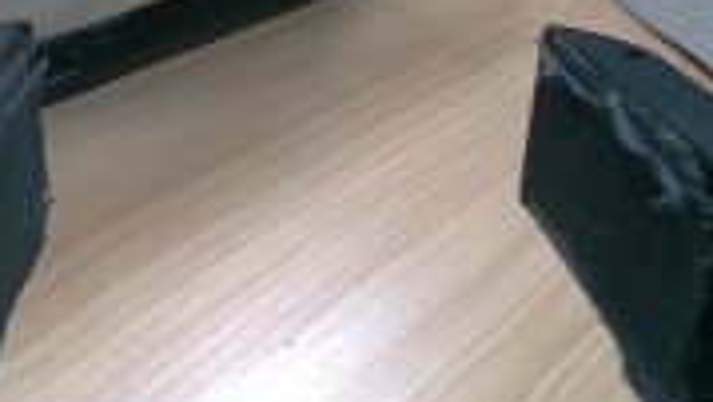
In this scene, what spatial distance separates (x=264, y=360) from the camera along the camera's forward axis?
28.5 cm

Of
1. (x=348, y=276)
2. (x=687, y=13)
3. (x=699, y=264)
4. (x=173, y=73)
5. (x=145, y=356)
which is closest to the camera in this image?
(x=699, y=264)

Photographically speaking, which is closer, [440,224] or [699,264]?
[699,264]

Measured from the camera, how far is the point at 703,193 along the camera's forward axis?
0.276 feet

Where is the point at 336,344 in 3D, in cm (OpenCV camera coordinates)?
(-0.8, 4.7, 29.8)

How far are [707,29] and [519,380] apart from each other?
287 mm

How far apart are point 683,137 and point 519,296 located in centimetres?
25.7

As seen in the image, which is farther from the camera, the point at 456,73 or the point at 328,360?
the point at 456,73

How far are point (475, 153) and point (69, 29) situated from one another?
19.4 cm

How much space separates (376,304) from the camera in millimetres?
316

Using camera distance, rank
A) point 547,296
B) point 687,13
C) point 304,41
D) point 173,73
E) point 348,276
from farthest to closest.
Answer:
point 687,13 → point 304,41 → point 173,73 → point 547,296 → point 348,276

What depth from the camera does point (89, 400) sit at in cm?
25.6

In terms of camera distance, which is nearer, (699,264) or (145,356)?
(699,264)

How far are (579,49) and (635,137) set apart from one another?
1.8 centimetres

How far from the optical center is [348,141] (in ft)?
1.250

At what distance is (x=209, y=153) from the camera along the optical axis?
0.350 meters

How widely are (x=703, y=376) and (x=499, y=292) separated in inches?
9.89

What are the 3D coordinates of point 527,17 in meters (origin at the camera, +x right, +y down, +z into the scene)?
(0.097, -0.106, 0.509)

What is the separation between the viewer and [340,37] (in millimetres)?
442

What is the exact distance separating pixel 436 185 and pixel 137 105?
131 millimetres

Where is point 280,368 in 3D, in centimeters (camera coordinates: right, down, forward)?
(-2.5, 5.3, 28.5)

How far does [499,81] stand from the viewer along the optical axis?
0.449 meters

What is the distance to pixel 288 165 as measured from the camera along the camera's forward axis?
358mm
